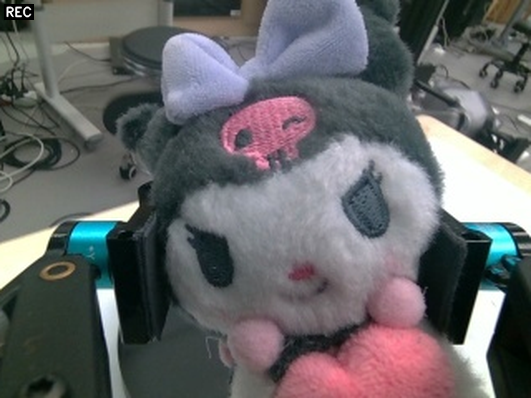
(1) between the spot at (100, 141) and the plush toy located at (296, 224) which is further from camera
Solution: spot at (100, 141)
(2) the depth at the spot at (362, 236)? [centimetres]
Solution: 6.8
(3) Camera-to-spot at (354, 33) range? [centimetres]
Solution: 8.0
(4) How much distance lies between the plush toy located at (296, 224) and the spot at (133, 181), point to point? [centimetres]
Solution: 136.7
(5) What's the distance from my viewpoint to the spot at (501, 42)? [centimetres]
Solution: 382.7
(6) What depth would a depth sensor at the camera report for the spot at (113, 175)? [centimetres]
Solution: 134.4
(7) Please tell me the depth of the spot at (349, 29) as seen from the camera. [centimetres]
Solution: 7.9
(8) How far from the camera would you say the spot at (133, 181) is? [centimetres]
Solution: 133.6
